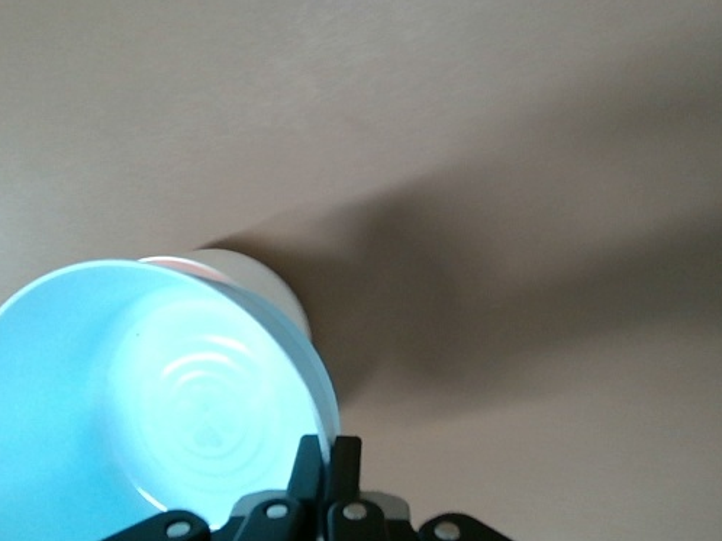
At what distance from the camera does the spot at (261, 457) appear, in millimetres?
203 millimetres
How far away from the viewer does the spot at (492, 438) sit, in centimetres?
29.9 centimetres
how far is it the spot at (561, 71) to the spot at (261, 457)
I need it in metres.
0.191 metres
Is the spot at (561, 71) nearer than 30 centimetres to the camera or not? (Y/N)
Y
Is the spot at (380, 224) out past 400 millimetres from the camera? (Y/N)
N
